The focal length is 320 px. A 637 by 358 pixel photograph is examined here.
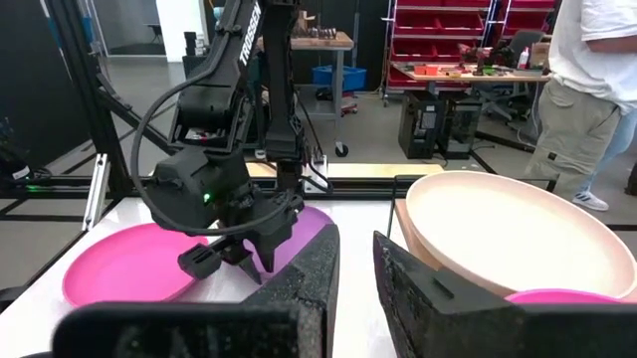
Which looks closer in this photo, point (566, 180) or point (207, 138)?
point (207, 138)

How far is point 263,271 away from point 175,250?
0.520 feet

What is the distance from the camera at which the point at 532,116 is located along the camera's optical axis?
3.186m

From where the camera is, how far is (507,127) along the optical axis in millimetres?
3431

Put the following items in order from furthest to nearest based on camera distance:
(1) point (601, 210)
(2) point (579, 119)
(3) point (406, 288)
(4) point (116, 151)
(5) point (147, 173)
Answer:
(1) point (601, 210) → (2) point (579, 119) → (5) point (147, 173) → (4) point (116, 151) → (3) point (406, 288)

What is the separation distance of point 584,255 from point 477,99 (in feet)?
9.551

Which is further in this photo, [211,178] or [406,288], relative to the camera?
[211,178]

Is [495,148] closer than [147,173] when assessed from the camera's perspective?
No

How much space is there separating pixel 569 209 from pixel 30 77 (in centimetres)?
321.8

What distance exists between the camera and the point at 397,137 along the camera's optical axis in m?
3.300

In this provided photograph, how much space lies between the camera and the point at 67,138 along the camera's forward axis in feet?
8.948

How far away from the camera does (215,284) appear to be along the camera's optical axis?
0.476 meters

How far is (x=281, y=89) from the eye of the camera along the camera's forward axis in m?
0.569

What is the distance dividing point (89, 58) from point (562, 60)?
1.463m

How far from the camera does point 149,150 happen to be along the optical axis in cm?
277.2

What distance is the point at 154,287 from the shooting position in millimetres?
460

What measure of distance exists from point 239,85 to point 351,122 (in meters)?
3.377

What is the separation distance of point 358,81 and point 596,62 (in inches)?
110.18

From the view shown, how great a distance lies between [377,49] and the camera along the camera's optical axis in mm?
3996

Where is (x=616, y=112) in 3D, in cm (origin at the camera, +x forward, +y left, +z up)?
(114.4, -105.8, 24.6)

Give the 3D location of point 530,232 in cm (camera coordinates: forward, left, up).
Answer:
(35.9, -23.6, -5.6)

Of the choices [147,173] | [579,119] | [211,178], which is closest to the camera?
[211,178]

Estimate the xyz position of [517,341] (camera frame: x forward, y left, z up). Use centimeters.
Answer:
(3.6, -2.2, -1.8)
